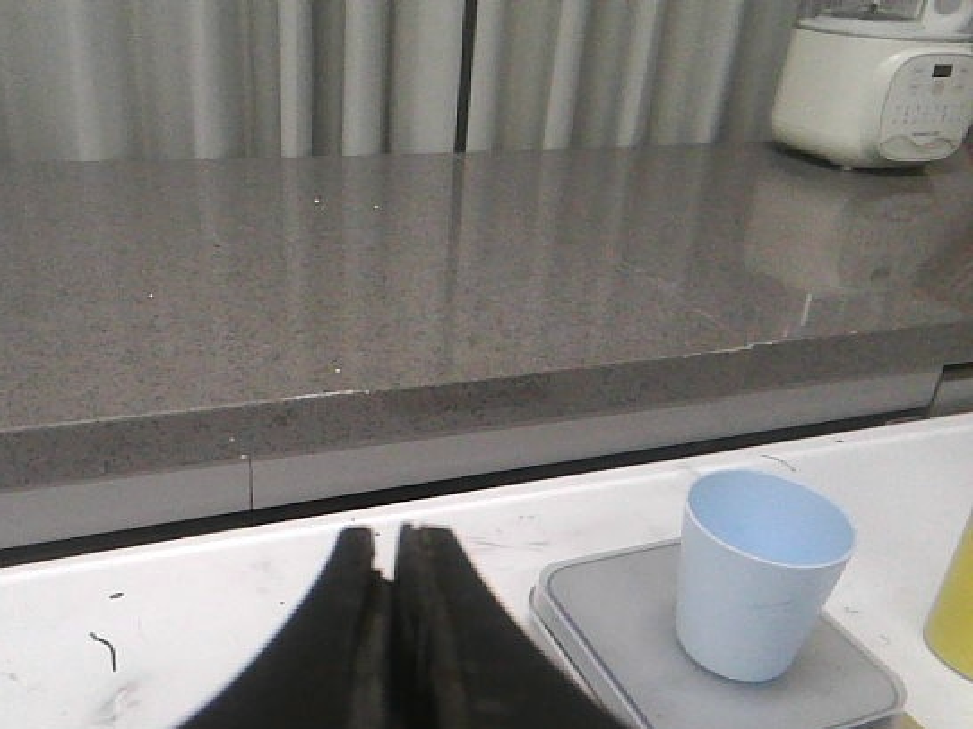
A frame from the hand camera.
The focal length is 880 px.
Input: Which is the far one, the cup at (751, 622) or the white appliance at (875, 88)?
A. the white appliance B. the cup
Output: A
Input: What's the end-to-end length of the cup at (751, 622)?
A. 22.3 cm B. 15.0 cm C. 33.0 cm D. 10.2 cm
Output: D
